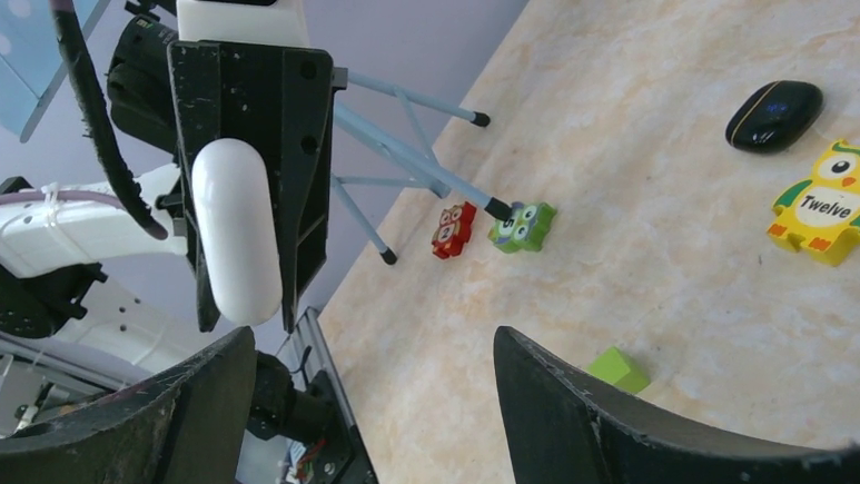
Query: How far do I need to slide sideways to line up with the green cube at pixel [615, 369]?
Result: 0.160 meters to the right
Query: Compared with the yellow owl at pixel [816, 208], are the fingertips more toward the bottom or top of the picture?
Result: bottom
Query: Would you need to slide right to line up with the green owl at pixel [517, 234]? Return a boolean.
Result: true
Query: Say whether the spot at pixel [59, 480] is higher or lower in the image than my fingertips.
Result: lower
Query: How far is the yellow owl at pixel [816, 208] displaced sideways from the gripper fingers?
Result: 0.257 meters to the right
